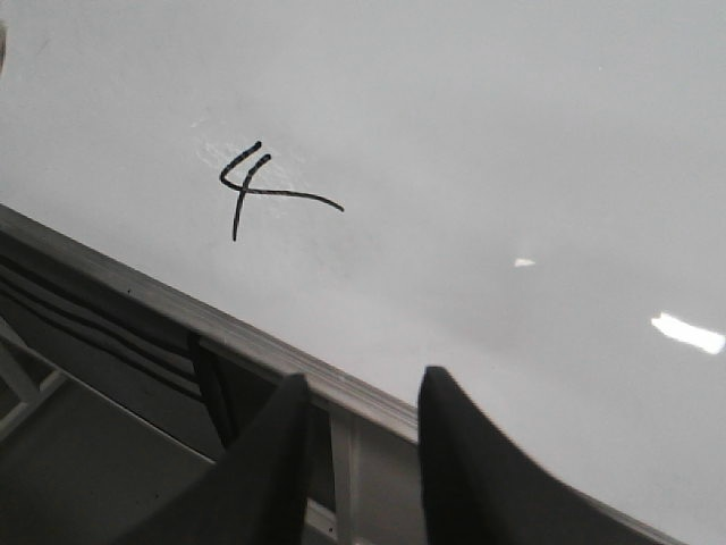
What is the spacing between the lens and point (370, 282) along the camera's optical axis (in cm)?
32.6

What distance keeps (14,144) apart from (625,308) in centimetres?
43.6

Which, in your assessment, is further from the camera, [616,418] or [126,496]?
[126,496]

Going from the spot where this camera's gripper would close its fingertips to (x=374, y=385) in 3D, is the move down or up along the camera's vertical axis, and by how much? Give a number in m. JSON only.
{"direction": "down", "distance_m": 0.042}

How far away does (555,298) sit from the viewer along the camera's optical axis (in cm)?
28.9

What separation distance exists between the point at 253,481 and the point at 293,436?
1.3 centimetres

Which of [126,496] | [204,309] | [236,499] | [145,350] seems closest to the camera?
[236,499]

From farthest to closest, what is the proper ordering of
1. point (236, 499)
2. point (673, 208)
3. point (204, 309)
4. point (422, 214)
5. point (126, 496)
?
1. point (126, 496)
2. point (204, 309)
3. point (422, 214)
4. point (673, 208)
5. point (236, 499)

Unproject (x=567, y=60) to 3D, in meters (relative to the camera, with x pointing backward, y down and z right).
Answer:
(-0.279, -0.099, 0.100)

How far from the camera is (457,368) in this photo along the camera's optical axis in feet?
1.02

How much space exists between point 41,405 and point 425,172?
4.099 ft

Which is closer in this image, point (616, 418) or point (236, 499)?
point (236, 499)

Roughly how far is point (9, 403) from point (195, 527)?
1336mm

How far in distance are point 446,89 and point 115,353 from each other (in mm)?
482

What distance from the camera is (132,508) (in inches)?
43.09

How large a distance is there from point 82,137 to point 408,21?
24.8 cm

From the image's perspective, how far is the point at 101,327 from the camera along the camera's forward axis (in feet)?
1.89

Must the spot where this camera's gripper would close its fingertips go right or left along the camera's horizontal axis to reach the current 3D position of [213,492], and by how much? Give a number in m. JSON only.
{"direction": "left", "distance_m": 0.020}

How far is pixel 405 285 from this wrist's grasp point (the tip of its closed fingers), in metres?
0.20

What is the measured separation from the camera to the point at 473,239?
11.91 inches

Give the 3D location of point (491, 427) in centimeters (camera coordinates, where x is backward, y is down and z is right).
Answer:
(-8.9, 2.7, 2.0)

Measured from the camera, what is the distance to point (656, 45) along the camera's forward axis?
0.867 ft

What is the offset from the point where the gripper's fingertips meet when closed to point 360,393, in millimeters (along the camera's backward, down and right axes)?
(-213, 47, -5)

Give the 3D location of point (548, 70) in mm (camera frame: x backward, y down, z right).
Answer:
(-283, -96, 91)

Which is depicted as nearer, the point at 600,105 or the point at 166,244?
the point at 600,105

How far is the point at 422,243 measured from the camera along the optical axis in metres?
0.31

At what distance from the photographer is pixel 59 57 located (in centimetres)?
40.1
